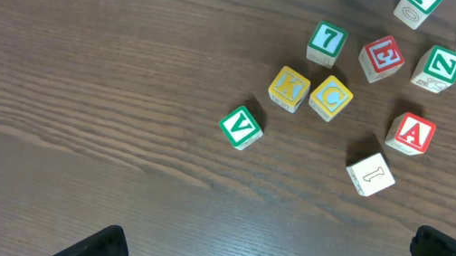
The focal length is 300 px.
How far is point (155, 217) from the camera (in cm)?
30.3
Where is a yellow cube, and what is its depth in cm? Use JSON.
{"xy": [331, 97], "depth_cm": 27.3}
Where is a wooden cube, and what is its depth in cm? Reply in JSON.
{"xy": [410, 136], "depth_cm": 26.3}
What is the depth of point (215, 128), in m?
0.310
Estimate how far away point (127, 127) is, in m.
0.318
